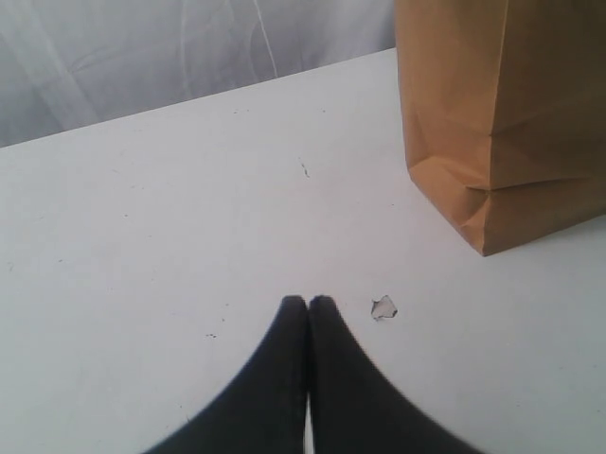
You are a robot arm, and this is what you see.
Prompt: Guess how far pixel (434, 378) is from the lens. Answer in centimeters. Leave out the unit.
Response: 33.1

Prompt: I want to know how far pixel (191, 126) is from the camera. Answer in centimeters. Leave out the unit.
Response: 68.3

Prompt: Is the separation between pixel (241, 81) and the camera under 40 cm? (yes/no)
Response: No.

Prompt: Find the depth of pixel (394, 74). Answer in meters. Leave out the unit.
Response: 0.691

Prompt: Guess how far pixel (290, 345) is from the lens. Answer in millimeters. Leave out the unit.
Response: 90

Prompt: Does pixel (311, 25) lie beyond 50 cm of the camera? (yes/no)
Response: Yes.

